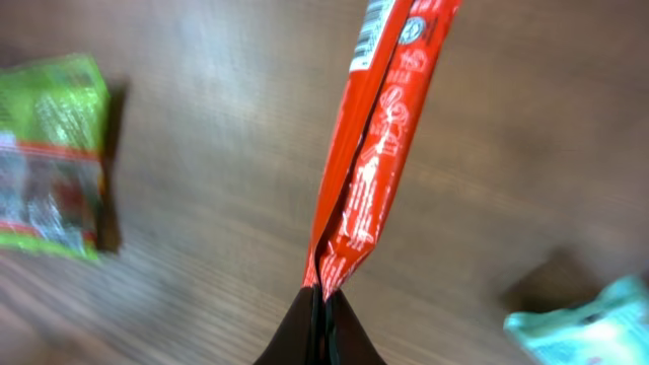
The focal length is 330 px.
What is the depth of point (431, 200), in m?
0.243
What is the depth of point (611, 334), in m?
0.190
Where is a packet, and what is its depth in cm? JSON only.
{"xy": [53, 90], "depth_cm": 28.5}
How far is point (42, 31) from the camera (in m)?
0.315
